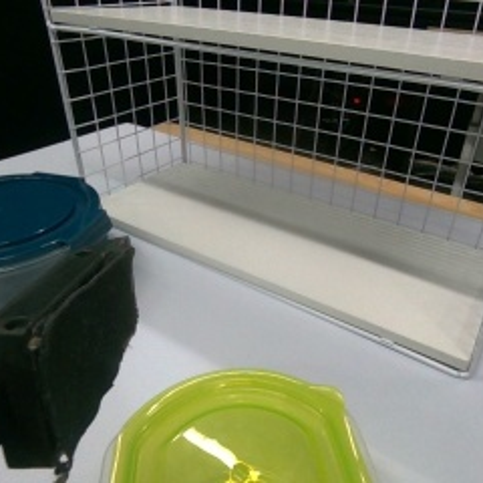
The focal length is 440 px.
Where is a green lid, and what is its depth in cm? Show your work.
Location: (236, 427)
Edge pixels: (125, 425), (353, 425)
Apparent size = 353 - 125 = 228 px
Real size ~ 10.0 cm
Depth = focal length * real size / apparent size = 440 * 10.0 / 228 = 19.3 cm
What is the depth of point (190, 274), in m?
0.389
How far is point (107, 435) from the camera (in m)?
0.252
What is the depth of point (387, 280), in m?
0.368
